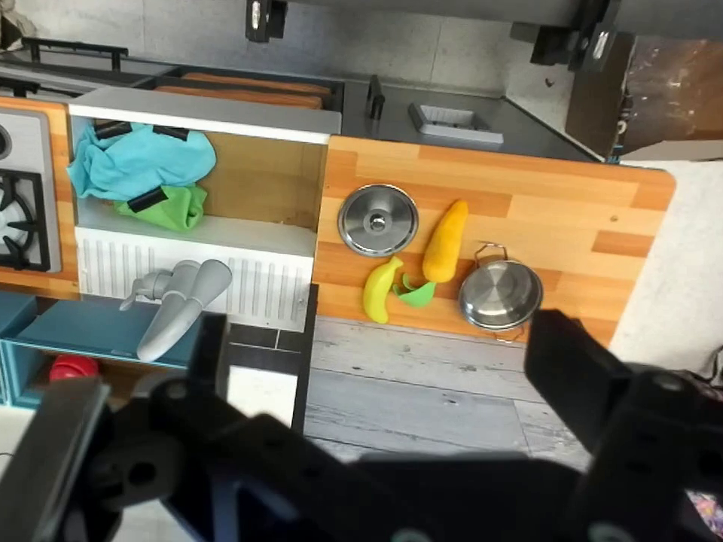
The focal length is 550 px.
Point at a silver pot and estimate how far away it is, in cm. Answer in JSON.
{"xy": [501, 293], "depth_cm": 68.0}
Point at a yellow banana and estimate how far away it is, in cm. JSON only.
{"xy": [379, 289], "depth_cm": 71.0}
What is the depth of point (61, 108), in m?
0.73
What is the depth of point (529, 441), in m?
0.56
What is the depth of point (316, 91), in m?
1.02
